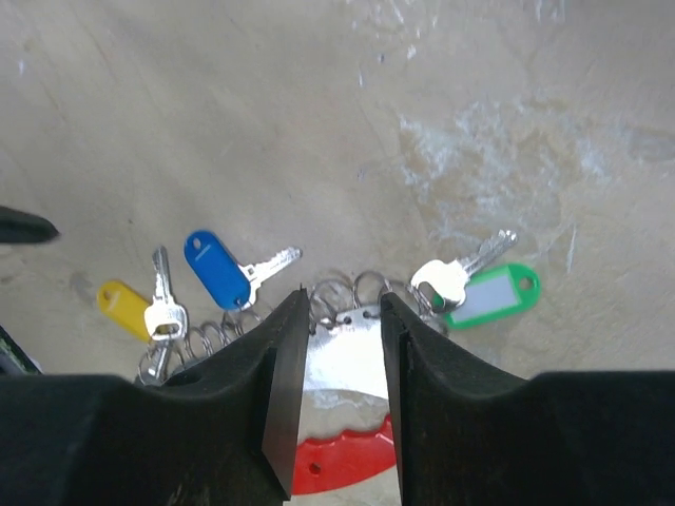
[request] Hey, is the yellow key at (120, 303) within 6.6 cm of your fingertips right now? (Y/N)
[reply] N.
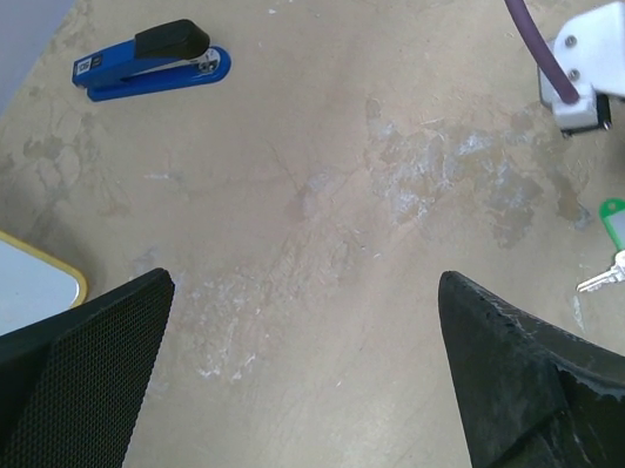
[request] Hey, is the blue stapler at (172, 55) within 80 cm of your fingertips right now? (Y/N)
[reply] Y.
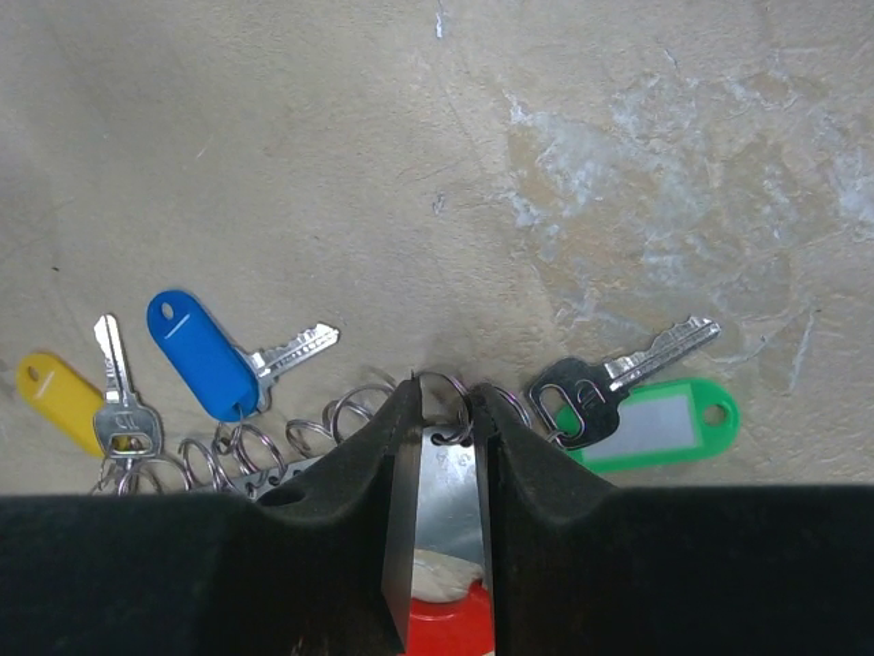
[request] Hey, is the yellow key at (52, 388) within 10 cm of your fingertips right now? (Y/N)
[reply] N.
